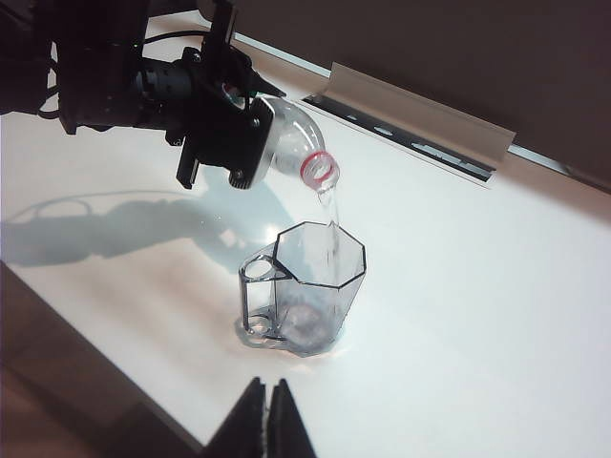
Distance from the fingertips to the bottle at (302,156): 28.1 cm.
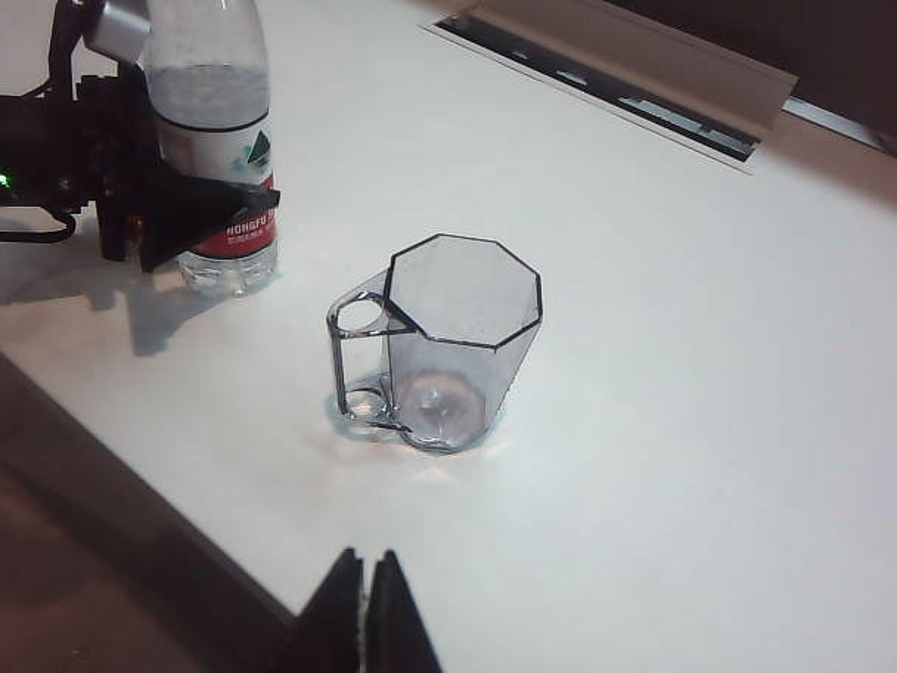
Distance from the fingertips to the bottle at (207,53): 29.8 cm.
